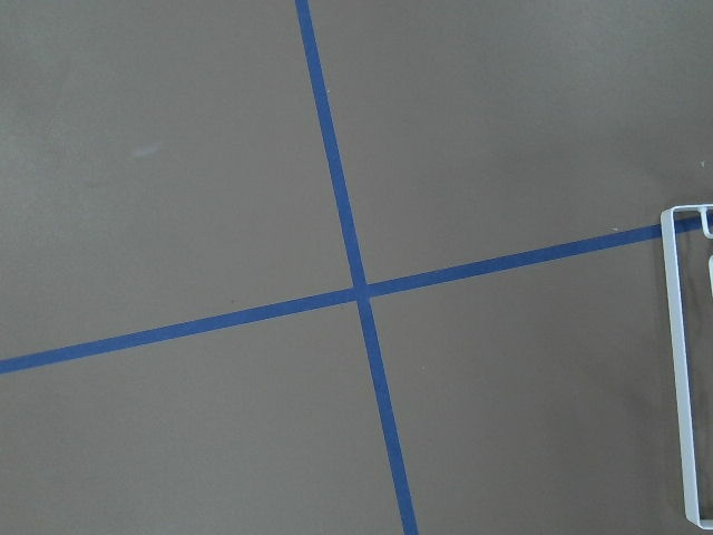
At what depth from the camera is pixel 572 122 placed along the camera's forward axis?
15.89 inches

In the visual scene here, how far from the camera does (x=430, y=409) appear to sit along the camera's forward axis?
38.7cm

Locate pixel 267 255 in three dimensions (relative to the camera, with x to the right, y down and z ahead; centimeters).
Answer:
(-6.8, -1.1, 39.9)

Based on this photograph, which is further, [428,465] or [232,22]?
[232,22]

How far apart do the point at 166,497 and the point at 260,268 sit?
7.29 inches

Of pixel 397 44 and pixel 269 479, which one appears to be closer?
pixel 269 479

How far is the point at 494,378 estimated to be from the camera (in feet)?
1.271

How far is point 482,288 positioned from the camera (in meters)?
0.393

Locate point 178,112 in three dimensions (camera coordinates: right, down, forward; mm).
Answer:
(-141, -126, 412)

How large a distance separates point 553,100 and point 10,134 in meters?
0.433

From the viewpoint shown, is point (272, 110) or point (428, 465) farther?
point (272, 110)

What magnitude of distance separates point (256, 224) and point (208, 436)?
16.4 centimetres

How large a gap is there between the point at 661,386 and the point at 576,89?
23.5 cm

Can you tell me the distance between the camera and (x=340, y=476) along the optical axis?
384 millimetres

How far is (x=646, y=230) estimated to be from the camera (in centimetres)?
39.4

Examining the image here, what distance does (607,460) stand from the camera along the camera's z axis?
0.380m

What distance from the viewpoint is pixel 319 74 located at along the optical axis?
1.352ft

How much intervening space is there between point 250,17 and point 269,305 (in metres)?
0.234

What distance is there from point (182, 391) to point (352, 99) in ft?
0.859

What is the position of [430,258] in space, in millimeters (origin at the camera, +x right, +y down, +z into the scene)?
(57, -9, 396)

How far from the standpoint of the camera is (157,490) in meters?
0.387
